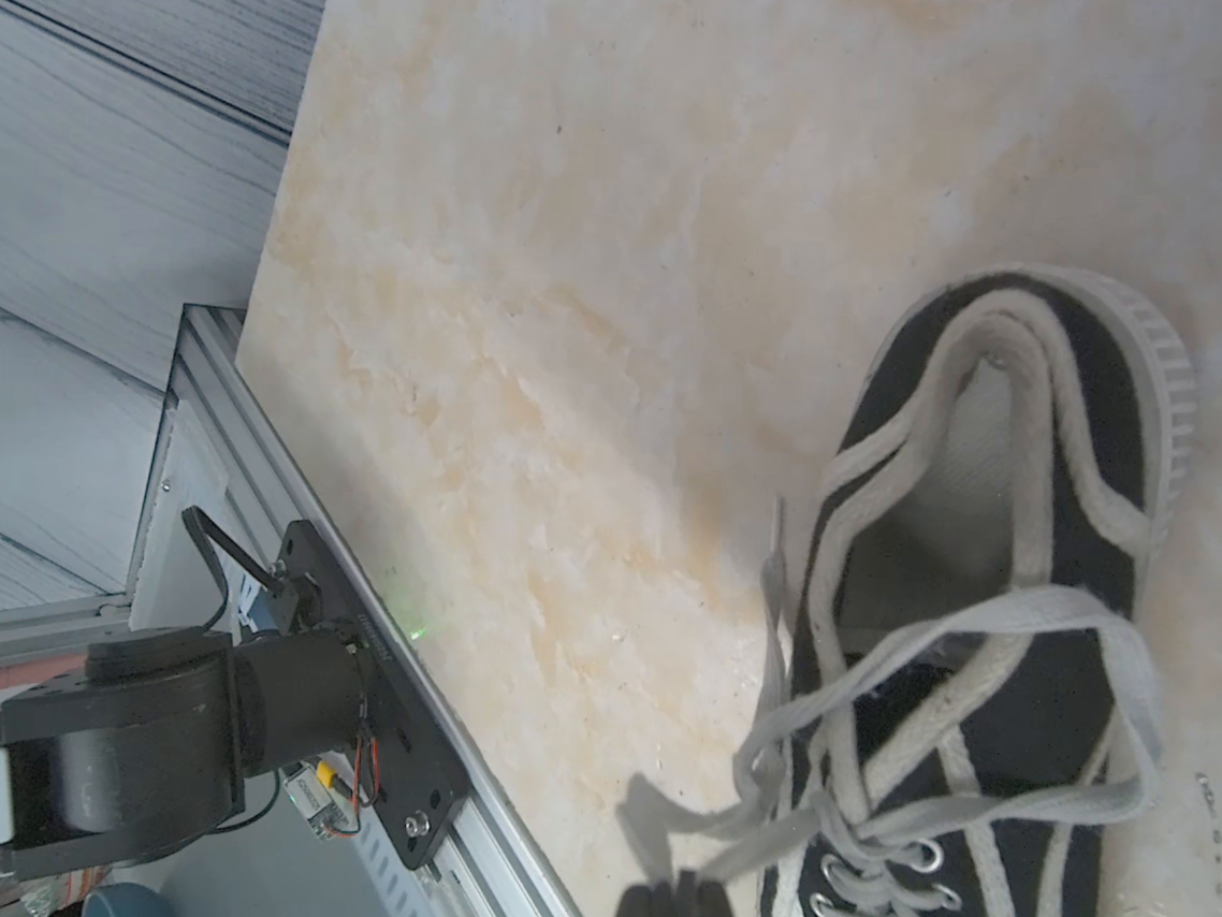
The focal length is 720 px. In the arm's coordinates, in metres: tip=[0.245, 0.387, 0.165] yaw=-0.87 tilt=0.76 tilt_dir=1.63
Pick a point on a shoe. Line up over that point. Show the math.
Shoe: pixel (948, 751)
Where the gripper would land: (885, 734)
Gap right in the image ≈ 0.011 m
Gap up in the image ≈ -0.003 m
Image right, in the arm's axes = (cos(yaw), sin(yaw)) = (cos(-0.87), sin(-0.87)) = (0.645, -0.764)
Image up, in the arm's axes = (-sin(yaw), cos(yaw)) = (0.764, 0.645)
Move = gap right * image right + gap up * image up = 0.011 * (0.645, -0.764) + (-0.003) * (0.764, 0.645) = (0.005, -0.010) m
Goal = tip + move = (0.245, 0.387) + (0.005, -0.010) = (0.250, 0.377) m
Distance to move = sqrt(0.005^2 + (-0.010)^2) = 0.011 m
Already lined up (within 0.02 m)? 0.011 < 0.02, so yes
